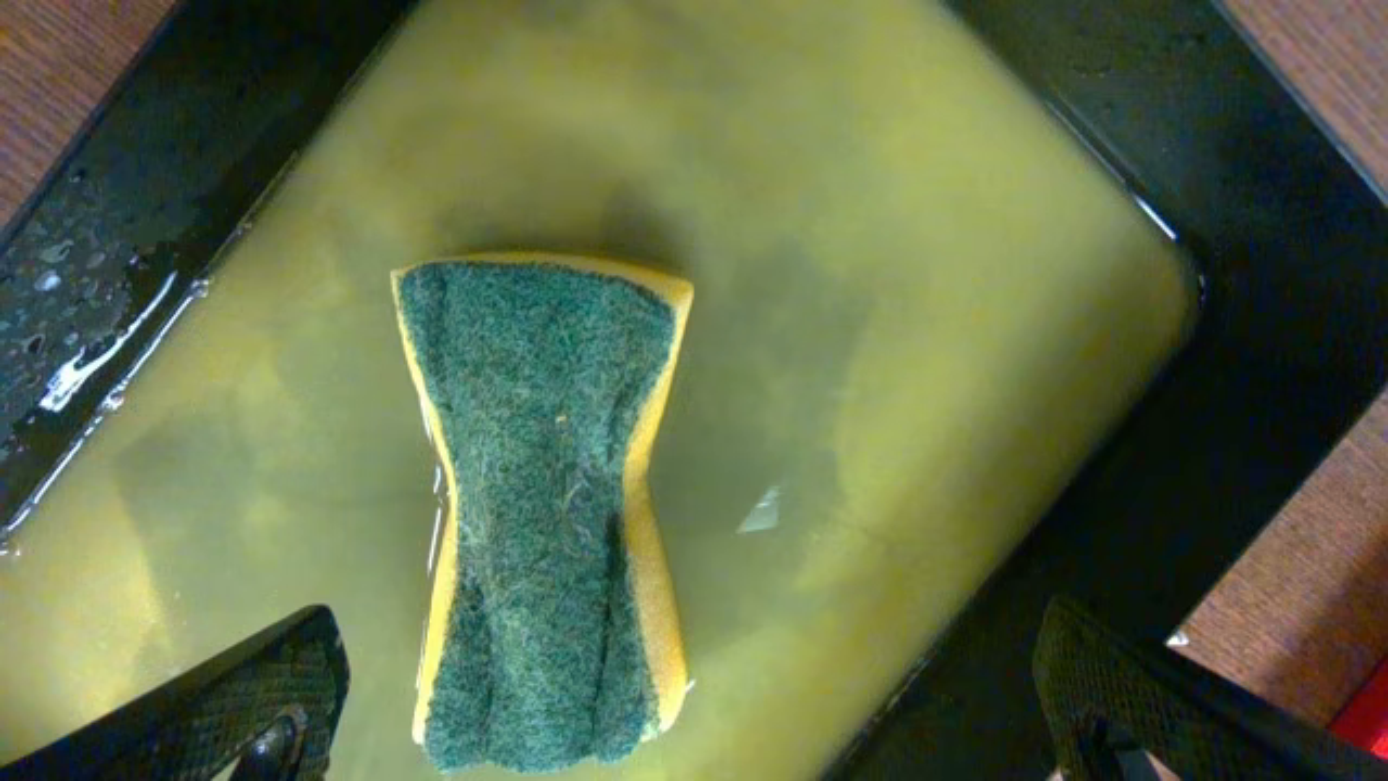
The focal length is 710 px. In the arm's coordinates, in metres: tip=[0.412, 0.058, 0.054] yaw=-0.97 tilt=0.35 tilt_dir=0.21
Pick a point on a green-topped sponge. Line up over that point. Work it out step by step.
Green-topped sponge: at (543, 335)
Going straight down, the gripper lands at: (660, 537)
Gap right in the image ≈ -0.021 m
Gap up in the image ≈ 0.040 m
Image right, in the arm's axes = (cos(yaw), sin(yaw)) = (cos(-0.97), sin(-0.97)) = (0.565, -0.825)
Image up, in the arm's axes = (-sin(yaw), cos(yaw)) = (0.825, 0.565)
Move = gap right × image right + gap up × image up = -0.021 × (0.565, -0.825) + 0.040 × (0.825, 0.565) = (0.021, 0.040) m
New position = tip + move = (0.412, 0.058) + (0.021, 0.040) = (0.433, 0.098) m
Distance to move = √(0.021² + 0.040²) = 0.045 m
Lined up already (within 0.02 m)? 0.045 ≥ 0.02, so no
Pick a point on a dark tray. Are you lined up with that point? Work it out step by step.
Dark tray: at (1144, 68)
Going straight down, the gripper lands at: (660, 537)
Gap right in the image ≈ 0.088 m
Gap up in the image ≈ 0.090 m
Image right, in the arm's axes = (cos(yaw), sin(yaw)) = (cos(-0.97), sin(-0.97)) = (0.565, -0.825)
Image up, in the arm's axes = (-sin(yaw), cos(yaw)) = (0.825, 0.565)
Move = gap right × image right + gap up × image up = 0.088 × (0.565, -0.825) + 0.090 × (0.825, 0.565) = (0.124, -0.022) m
New position = tip + move = (0.412, 0.058) + (0.124, -0.022) = (0.536, 0.036) m
Distance to move = √(0.124² + (-0.022)²) = 0.126 m
Lined up (within 0.02 m)? 0.126 ≥ 0.02, so no
